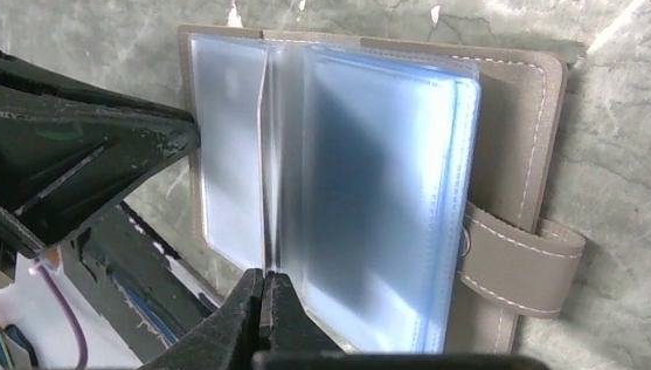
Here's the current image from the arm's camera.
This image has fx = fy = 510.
[request] What's the as-the-crow-flies distance from point (461, 2) to point (506, 24), in cm? Format: JSON
[reply] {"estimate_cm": 1.4}
[request] Give an estimate of the distance between point (84, 199) and point (55, 289). Answer in cm. Format: JSON
[reply] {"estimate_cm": 29.9}
[request] Estimate the distance from the camera to point (55, 289). Answer in cm. Format: JSON
[reply] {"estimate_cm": 44.7}
